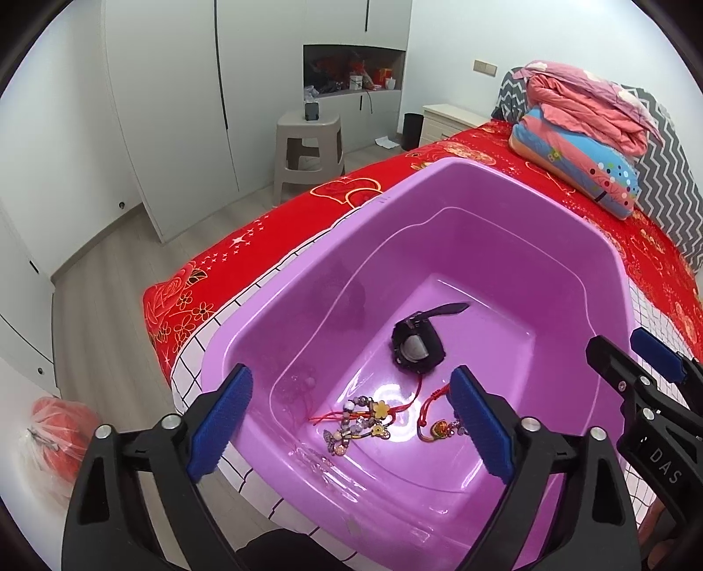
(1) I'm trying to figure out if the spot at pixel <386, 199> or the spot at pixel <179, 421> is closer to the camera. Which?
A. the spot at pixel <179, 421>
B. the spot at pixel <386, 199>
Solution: A.
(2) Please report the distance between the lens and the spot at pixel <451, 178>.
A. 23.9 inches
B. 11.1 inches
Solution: B.
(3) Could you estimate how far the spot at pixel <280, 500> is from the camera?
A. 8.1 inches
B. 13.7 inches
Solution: A.
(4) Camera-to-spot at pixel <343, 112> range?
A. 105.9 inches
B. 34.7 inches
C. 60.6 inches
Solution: C.
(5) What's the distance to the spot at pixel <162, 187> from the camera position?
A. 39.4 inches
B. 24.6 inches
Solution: A.
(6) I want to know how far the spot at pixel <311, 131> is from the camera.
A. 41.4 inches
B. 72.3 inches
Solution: A.
